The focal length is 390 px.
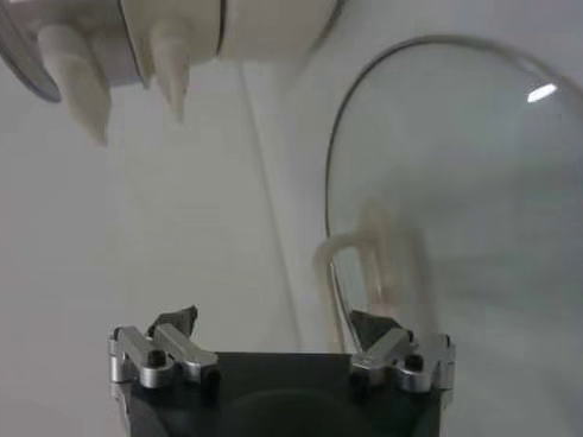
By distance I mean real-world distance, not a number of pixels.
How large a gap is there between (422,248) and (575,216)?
0.333ft

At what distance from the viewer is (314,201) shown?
421 millimetres

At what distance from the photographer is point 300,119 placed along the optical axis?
0.41 m

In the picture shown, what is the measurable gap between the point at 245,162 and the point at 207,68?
0.15 m

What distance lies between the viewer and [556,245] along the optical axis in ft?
0.56

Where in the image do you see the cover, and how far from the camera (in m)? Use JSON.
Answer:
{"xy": [496, 213], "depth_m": 0.196}

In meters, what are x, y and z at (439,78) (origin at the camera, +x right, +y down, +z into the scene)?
(0.076, -0.072, 0.210)

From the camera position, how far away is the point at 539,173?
171 mm

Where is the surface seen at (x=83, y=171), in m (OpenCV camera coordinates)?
(-0.293, -0.066, 0.529)

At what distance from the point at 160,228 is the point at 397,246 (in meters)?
0.38

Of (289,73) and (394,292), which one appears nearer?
(394,292)

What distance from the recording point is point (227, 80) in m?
0.58

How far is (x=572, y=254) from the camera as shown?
16.5 centimetres

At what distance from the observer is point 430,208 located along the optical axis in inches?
9.47

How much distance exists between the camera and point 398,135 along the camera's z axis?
252mm

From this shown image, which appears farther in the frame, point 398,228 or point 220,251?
point 220,251

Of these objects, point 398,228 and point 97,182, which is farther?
point 97,182

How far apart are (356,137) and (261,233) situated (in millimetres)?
312
